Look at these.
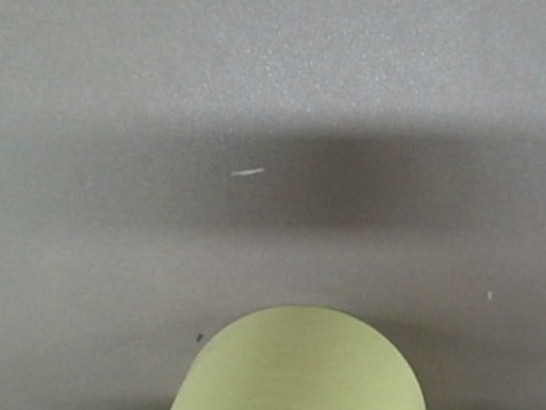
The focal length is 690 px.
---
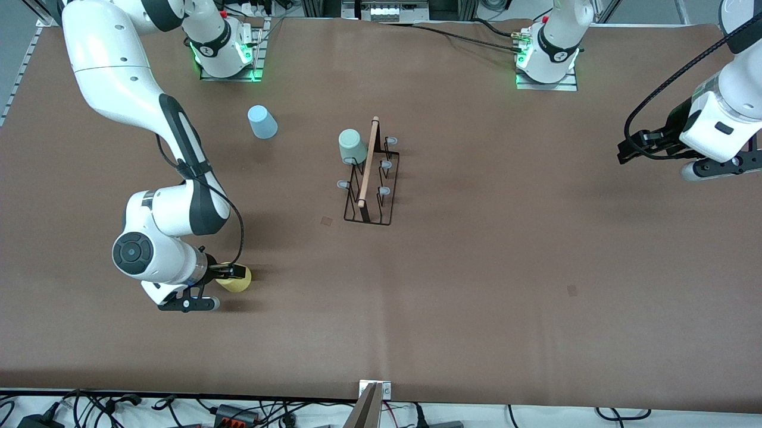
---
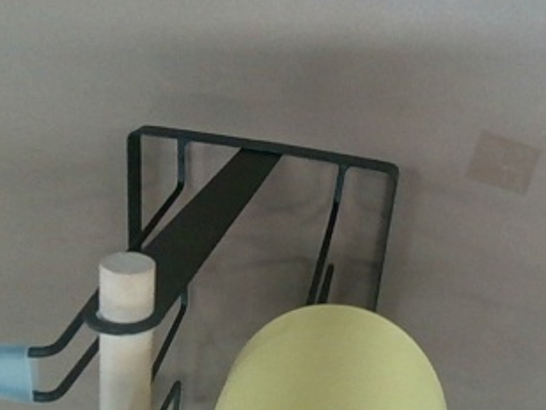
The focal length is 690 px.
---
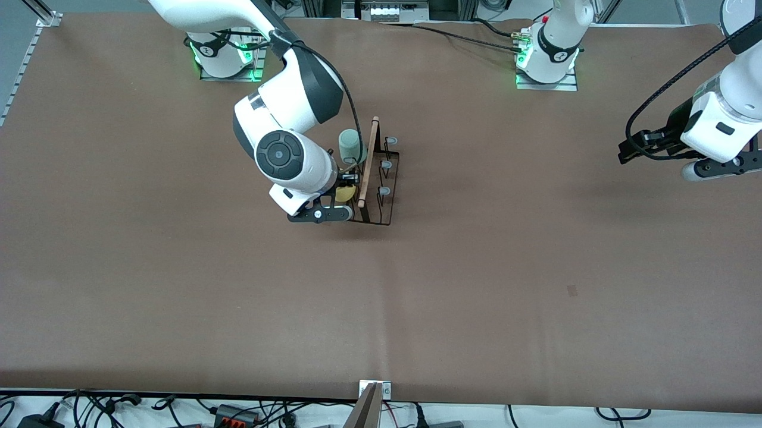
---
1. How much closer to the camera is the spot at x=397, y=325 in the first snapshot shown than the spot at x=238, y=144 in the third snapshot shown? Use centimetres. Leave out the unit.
13.9
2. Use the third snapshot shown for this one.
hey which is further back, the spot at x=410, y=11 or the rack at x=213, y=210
spot at x=410, y=11
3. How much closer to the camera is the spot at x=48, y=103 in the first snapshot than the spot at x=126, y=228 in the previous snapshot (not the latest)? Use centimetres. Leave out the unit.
16.4
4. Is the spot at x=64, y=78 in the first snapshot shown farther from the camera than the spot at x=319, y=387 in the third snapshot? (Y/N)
Y
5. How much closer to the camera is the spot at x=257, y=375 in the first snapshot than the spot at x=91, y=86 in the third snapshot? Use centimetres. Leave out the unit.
19.5
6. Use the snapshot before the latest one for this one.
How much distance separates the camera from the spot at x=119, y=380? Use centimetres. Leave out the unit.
18.4
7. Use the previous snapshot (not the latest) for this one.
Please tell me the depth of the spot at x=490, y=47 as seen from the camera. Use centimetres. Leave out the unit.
30.1
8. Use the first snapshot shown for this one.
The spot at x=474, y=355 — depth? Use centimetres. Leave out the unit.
19.5
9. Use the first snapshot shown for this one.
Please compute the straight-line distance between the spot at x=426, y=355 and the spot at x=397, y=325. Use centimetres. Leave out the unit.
1.3
